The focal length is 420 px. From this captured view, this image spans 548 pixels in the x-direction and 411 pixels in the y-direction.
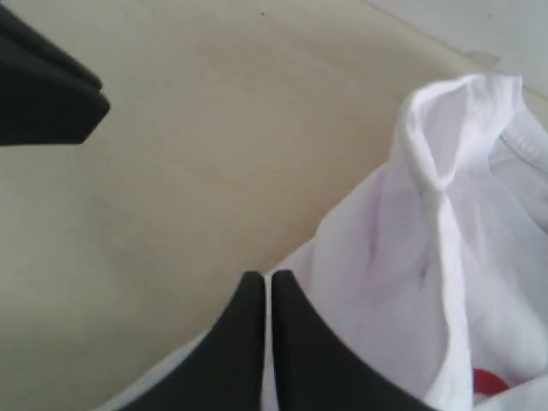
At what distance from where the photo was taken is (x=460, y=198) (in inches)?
9.91

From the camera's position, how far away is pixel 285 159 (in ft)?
0.835

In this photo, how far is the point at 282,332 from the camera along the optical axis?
91 millimetres

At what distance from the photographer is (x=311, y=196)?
24.7cm

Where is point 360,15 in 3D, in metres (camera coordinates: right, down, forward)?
(0.061, -0.121, 0.299)

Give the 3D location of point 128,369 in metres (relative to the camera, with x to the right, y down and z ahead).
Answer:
(-0.070, 0.088, 0.206)

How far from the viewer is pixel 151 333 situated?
0.213 m

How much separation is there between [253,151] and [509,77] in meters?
0.168

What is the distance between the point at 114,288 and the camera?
0.219m

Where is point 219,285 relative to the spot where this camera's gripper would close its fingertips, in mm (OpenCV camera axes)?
(-28, 20, 105)

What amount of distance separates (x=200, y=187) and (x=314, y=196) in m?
0.066

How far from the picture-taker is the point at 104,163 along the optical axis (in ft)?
0.795

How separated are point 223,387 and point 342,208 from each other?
18.5cm

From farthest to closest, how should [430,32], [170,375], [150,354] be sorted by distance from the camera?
[430,32] > [150,354] > [170,375]

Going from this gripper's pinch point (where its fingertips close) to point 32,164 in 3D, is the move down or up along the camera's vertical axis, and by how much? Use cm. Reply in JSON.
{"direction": "up", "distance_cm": 4.4}

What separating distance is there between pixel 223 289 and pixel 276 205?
0.055 m

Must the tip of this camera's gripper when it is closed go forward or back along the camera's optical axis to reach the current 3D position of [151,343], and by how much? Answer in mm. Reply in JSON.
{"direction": "forward", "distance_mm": 91}

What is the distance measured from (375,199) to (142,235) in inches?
5.19

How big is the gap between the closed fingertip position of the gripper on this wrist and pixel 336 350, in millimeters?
44

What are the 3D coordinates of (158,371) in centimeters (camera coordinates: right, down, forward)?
(-5.5, 8.9, 20.6)

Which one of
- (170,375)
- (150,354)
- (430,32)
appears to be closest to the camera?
(170,375)

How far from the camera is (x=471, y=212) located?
0.815 feet

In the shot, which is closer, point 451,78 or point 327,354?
point 327,354

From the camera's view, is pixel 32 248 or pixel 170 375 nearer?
pixel 170 375

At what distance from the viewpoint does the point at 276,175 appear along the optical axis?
250 mm

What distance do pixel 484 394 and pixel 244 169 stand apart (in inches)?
6.73

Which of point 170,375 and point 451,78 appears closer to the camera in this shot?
point 170,375
